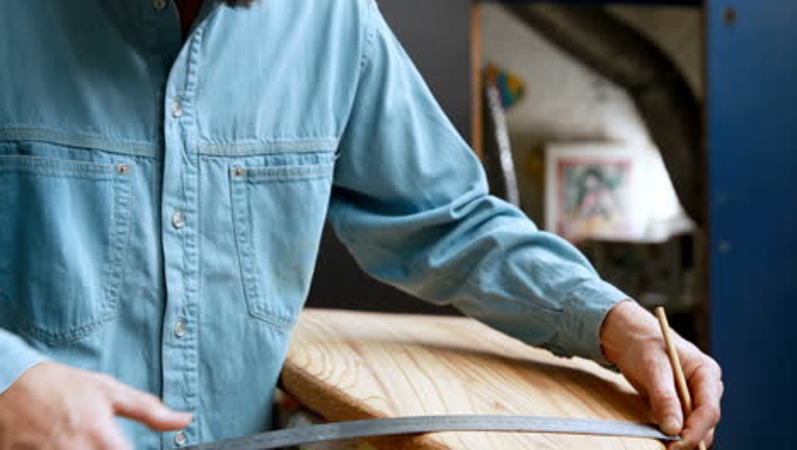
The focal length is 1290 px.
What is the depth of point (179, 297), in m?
1.072
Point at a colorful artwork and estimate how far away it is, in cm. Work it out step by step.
Location: (590, 191)
Opposite edges: (574, 145), (605, 237)
Size in the image = √((605 − 574)² + (237 − 145)²) = 97 px
Actual size ≈ 35.2 cm
Depth = focal length × actual size ÷ size in the image = 1290 × 35.2 ÷ 97 = 468.1 cm
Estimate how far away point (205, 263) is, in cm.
108.9
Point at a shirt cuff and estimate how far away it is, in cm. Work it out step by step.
Location: (588, 319)
Opposite edges: (576, 355), (600, 280)
Size in the image = √((600 − 576)² + (355 − 280)²) = 79 px
Actual size ≈ 6.6 cm
Depth = focal length × actual size ÷ size in the image = 1290 × 6.6 ÷ 79 = 107.8 cm
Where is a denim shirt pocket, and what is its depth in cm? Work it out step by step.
Location: (280, 230)
Opposite edges: (269, 323), (292, 155)
Size in the image = √((292 − 269)² + (323 − 155)²) = 170 px
Actual size ≈ 14.8 cm
Depth = focal length × actual size ÷ size in the image = 1290 × 14.8 ÷ 170 = 112.3 cm
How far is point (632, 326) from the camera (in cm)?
106.1
